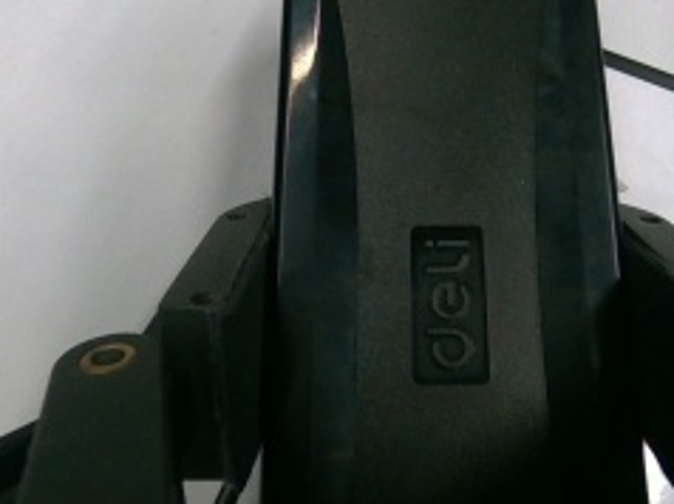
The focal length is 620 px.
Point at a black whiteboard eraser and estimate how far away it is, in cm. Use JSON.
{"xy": [440, 208], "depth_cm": 8.1}
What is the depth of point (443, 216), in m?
0.081
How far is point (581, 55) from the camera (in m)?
0.087
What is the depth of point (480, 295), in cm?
7.8
